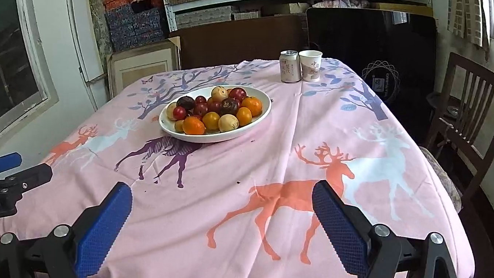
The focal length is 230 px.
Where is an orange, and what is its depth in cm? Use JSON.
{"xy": [253, 104], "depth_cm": 48.9}
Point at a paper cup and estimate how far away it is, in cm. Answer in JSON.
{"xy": [310, 57], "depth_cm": 60.8}
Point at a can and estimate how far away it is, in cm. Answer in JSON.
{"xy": [289, 61], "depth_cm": 63.8}
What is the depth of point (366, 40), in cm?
112.3
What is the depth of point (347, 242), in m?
0.068
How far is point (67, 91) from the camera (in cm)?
133.3
